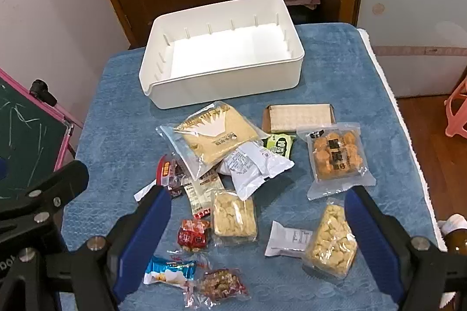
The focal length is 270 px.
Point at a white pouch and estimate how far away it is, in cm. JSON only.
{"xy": [254, 167], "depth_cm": 36.2}
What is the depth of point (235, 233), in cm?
34.4
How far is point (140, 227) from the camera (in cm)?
8.5
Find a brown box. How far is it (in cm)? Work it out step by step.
Location: (297, 117)
Endpoints: (262, 119), (334, 117)
Size in the image = √((334 − 262)² + (119 − 117)²) = 72 px
True size ≈ 12.8 cm
Distance = focal length × true size ÷ size in the image = 270 × 12.8 ÷ 72 = 48.0 cm
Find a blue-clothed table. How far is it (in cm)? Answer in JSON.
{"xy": [117, 121], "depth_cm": 52.0}
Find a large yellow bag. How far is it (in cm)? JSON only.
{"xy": [215, 136], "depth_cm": 42.2}
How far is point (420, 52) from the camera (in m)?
1.029
